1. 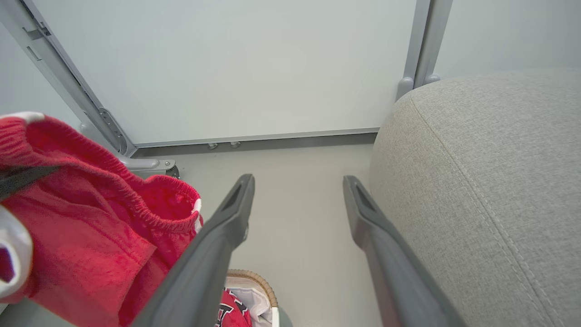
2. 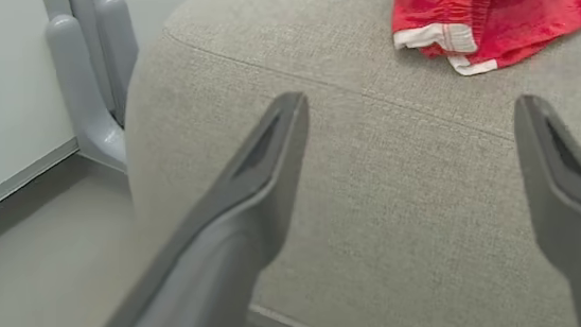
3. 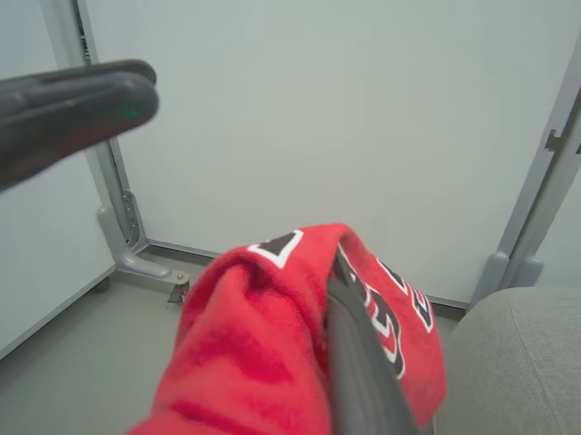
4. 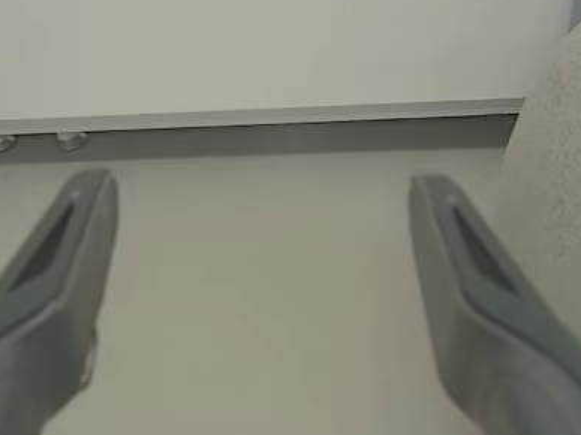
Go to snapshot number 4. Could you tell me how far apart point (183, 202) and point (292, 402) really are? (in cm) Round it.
I'd say 27 cm.
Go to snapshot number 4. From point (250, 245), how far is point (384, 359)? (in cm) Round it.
Close to 18 cm.
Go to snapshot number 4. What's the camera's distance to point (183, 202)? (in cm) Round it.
I'd estimate 81 cm.
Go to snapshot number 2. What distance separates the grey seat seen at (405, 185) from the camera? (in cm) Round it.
It's roughly 32 cm from the lens.
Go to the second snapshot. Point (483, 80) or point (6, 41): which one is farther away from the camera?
I think point (6, 41).
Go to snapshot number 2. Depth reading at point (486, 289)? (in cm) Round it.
I'd say 32 cm.
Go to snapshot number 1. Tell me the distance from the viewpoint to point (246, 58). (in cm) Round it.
60 cm.
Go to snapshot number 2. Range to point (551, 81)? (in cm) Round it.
That's 31 cm.
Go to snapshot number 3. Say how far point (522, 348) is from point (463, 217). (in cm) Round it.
Best guess: 35 cm.
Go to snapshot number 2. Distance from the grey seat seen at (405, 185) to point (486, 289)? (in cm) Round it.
It's about 8 cm.
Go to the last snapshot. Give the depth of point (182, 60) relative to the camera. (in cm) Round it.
Around 75 cm.
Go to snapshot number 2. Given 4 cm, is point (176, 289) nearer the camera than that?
Nope.
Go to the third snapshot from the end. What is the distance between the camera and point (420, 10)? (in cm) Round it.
The camera is 32 cm from point (420, 10).
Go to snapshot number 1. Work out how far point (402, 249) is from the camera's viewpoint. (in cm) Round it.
Approximately 7 cm.
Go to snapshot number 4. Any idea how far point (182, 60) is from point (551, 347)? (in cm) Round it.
Roughly 70 cm in a straight line.
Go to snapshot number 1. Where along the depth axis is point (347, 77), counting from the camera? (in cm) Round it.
I'd say 62 cm.
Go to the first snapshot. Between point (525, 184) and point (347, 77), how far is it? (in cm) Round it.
50 cm or so.
